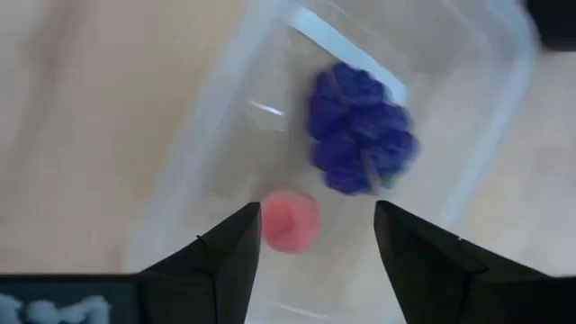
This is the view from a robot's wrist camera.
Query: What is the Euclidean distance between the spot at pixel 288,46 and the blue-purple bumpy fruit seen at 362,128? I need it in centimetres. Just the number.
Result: 6.0
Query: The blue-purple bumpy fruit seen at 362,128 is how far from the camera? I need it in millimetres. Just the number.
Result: 126
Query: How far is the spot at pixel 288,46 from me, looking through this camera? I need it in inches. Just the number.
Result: 5.9
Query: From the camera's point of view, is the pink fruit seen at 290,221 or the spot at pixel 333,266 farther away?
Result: spot at pixel 333,266
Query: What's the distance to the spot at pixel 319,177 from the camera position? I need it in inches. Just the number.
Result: 6.7
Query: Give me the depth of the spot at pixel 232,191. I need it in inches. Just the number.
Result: 6.1
